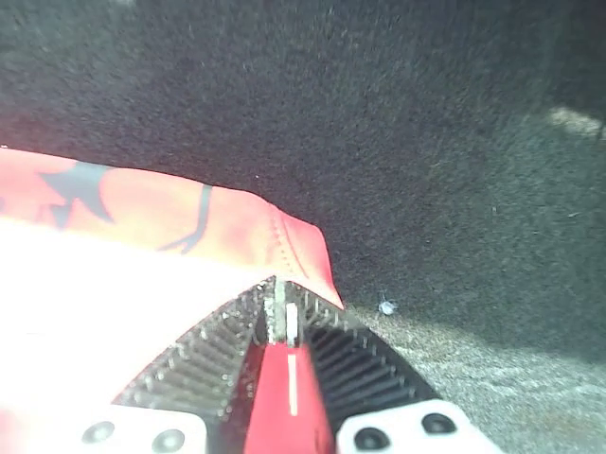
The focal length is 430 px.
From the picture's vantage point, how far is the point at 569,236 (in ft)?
0.68

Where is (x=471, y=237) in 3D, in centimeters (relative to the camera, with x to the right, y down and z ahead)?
(8.2, 0.7, 20.4)

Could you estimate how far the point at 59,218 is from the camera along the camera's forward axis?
0.16 metres

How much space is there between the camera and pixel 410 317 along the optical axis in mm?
208

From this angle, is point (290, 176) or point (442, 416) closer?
point (442, 416)

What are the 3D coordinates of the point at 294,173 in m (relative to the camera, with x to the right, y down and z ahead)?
(-0.002, -0.022, 0.197)

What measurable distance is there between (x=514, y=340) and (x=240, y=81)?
0.588 ft

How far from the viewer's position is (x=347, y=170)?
0.20 m

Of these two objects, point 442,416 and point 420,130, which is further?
point 420,130

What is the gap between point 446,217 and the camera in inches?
7.96

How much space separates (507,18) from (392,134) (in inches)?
2.81

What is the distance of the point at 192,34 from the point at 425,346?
0.588 feet

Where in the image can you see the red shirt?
[143,237]

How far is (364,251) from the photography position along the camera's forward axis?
20.3 cm

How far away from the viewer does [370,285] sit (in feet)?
0.67

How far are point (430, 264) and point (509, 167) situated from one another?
5.8 centimetres

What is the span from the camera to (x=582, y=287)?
8.25 inches
